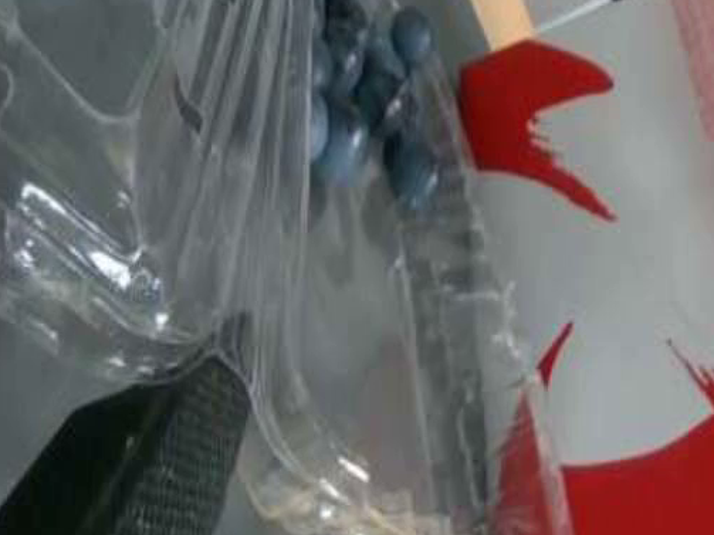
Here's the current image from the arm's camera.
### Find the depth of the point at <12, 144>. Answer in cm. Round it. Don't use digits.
Fifteen centimetres

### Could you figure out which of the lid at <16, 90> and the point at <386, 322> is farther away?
The point at <386, 322>

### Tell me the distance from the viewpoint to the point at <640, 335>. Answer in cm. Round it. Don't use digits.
Thirty-one centimetres

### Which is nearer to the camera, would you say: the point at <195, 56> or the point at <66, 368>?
The point at <66, 368>

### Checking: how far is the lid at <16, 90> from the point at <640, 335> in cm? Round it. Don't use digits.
Twenty-six centimetres

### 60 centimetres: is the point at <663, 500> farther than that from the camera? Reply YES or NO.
NO

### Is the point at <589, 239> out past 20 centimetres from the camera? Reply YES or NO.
YES

